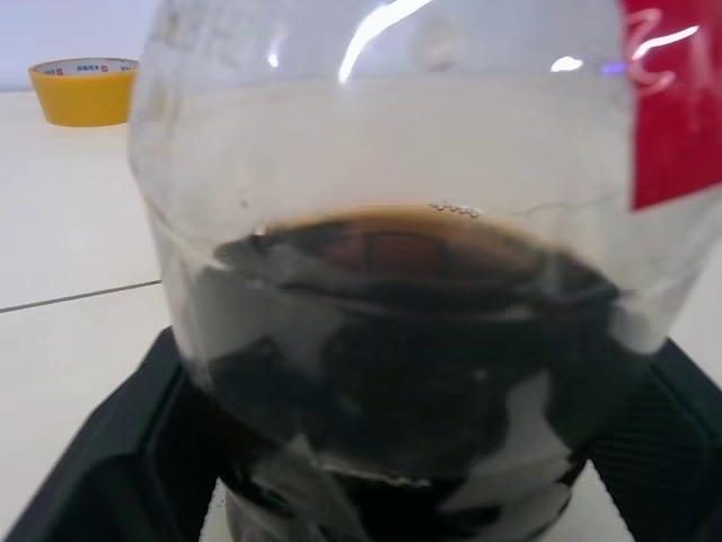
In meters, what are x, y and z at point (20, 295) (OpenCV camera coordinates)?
(-0.131, 0.007, 0.167)

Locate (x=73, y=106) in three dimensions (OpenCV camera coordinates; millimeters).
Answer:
(-225, -132, 340)

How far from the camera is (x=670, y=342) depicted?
7.6cm

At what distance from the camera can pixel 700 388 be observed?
6.5cm

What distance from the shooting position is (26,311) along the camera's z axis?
0.160 metres

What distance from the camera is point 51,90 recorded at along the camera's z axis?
1.097 feet

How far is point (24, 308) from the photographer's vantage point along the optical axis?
0.160 meters

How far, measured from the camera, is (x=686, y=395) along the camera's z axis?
0.064 m

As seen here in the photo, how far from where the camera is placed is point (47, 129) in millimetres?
345

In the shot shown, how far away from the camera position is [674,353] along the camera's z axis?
74 millimetres

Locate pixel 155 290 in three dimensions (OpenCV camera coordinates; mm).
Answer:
(-80, 6, 170)

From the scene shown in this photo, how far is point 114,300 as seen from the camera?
6.53 inches
